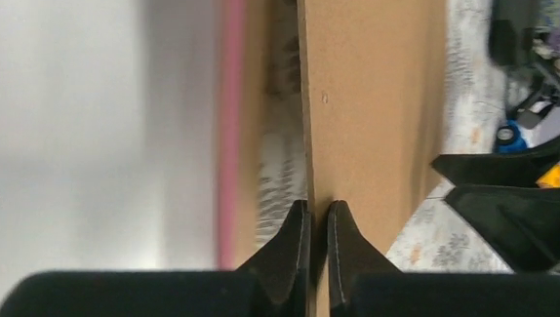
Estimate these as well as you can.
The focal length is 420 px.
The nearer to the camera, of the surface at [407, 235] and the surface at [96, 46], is the surface at [96, 46].
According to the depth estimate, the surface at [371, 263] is 8.6 centimeters from the camera.
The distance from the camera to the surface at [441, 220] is 41.1 centimeters.
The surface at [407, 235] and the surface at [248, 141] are 22.3 centimeters apart.
